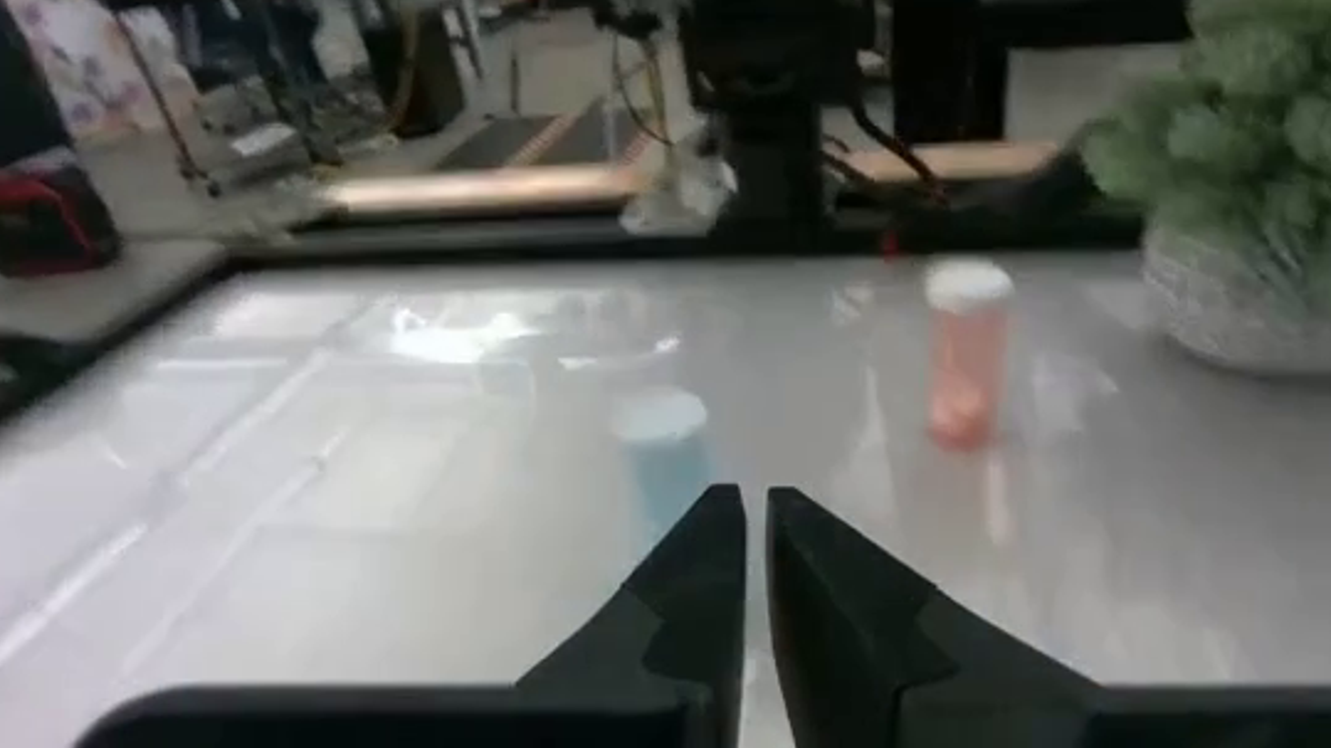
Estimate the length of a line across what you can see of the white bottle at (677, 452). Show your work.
True span ≈ 2.2 cm
Opposite edges: (633, 469), (705, 442)
Span in the image = √((705 - 633)² + (469 - 442)²) = 77 px
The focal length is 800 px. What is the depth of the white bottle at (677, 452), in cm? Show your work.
Distance = focal length · true span / span in the image = 800 · 2.2 / 77 = 22.9 cm
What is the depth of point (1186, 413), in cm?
28.4
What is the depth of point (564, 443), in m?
0.32
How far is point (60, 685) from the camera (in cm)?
24.9
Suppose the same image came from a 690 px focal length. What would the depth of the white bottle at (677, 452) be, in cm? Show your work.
Distance = focal length · true span / span in the image = 690 · 2.2 / 77 = 19.7 cm
